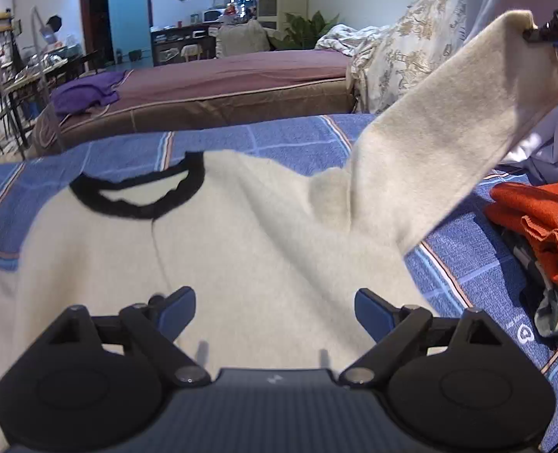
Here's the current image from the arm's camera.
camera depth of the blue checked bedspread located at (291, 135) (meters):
0.50
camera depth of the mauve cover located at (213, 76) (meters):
0.93
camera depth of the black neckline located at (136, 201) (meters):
0.34
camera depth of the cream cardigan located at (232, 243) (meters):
0.29
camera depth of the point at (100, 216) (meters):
0.31
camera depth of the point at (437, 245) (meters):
0.33
